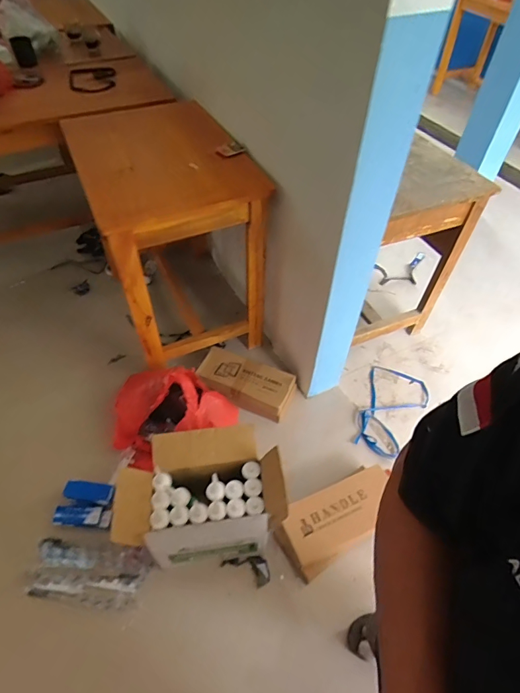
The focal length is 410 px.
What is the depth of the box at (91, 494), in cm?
126.3
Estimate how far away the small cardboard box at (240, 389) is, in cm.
154.5
